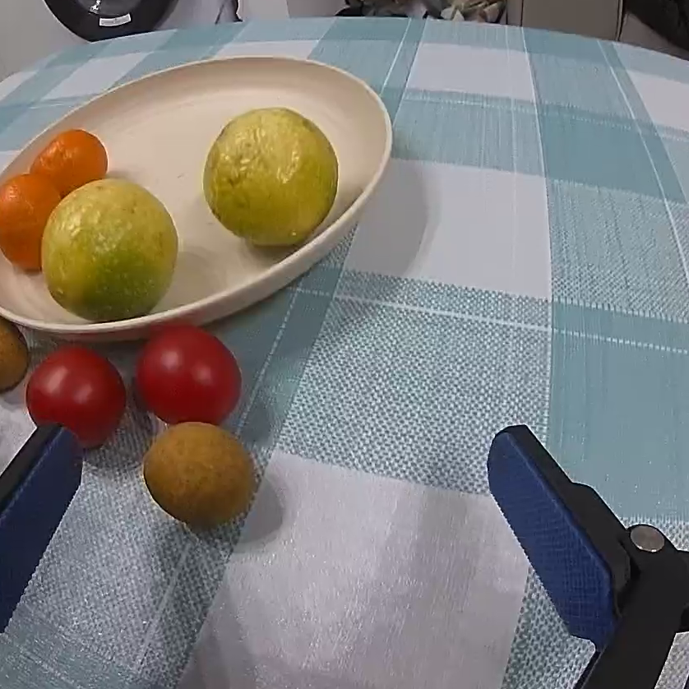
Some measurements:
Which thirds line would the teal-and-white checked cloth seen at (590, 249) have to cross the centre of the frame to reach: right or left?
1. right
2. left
2.
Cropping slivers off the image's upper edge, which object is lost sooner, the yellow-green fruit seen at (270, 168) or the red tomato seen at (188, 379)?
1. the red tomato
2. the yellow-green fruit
2.
